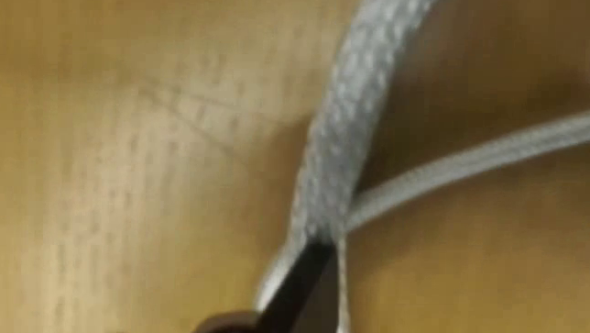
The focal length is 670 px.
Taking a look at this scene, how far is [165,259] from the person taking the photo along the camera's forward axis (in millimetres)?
176

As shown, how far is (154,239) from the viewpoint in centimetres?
17.5

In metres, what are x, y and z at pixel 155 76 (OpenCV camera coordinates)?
(-0.032, -0.021, 0.160)

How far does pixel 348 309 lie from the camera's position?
0.170m

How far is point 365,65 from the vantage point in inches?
5.52

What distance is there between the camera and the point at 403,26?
5.35 inches

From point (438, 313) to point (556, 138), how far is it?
55 mm

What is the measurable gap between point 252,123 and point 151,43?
28mm

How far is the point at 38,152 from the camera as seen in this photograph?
0.173 meters

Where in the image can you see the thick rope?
[365,63]

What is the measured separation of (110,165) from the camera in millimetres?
170

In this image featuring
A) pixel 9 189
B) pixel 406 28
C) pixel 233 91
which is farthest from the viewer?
pixel 9 189

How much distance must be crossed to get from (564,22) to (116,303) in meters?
0.131

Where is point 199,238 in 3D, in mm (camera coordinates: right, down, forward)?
(-23, 18, 172)

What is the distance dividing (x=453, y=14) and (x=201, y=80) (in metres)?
0.059

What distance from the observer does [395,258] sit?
164 millimetres

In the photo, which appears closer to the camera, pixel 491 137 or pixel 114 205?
pixel 491 137

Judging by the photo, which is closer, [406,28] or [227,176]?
[406,28]
